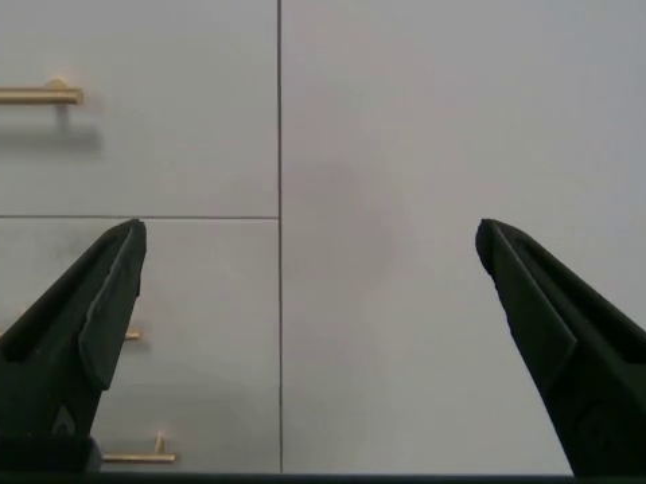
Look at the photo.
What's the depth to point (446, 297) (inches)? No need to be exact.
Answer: Somewhere near 18 in.
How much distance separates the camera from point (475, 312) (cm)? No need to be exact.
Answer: About 48 cm.
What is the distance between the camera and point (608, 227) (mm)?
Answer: Roughly 430 mm.
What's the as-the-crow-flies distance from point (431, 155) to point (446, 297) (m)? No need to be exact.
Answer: Roughly 0.17 m in a straight line.
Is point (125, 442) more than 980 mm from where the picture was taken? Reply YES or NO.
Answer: NO.
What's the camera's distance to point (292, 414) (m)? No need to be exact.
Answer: About 0.58 m.
